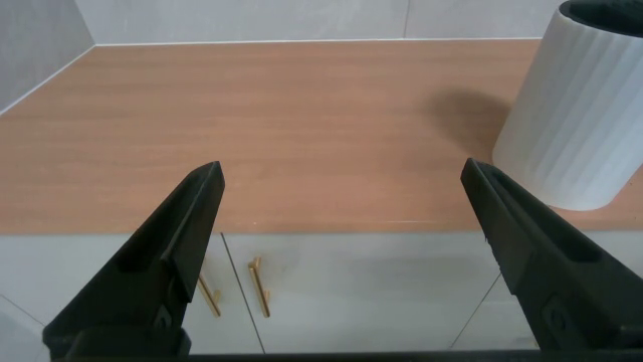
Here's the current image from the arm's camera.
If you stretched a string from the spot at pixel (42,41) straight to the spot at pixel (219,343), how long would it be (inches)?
29.1
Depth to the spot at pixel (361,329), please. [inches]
25.4
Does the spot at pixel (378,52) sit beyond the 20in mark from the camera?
yes
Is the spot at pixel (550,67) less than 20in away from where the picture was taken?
yes
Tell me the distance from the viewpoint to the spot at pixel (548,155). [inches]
14.2
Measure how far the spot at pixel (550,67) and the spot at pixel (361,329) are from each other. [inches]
21.0
